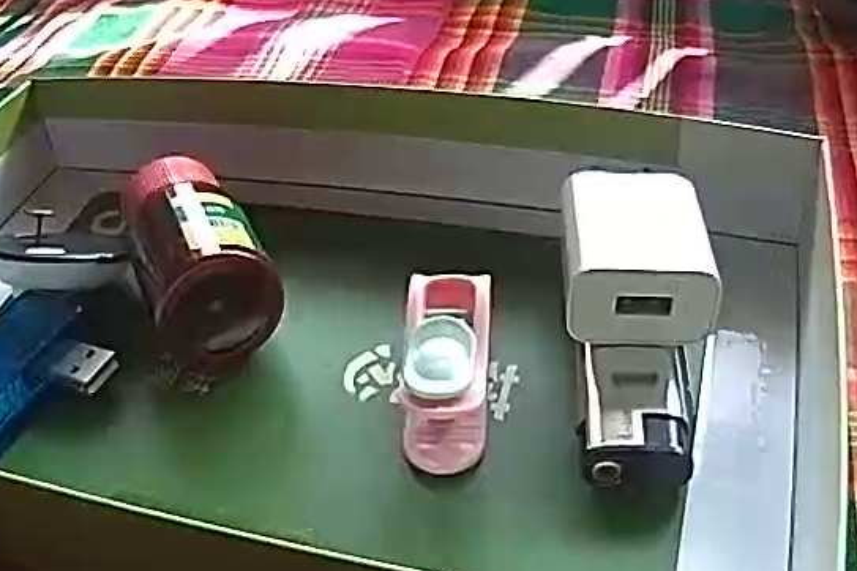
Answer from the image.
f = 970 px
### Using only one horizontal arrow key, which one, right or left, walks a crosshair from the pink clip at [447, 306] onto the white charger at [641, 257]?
right

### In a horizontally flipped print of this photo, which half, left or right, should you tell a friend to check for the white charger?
left

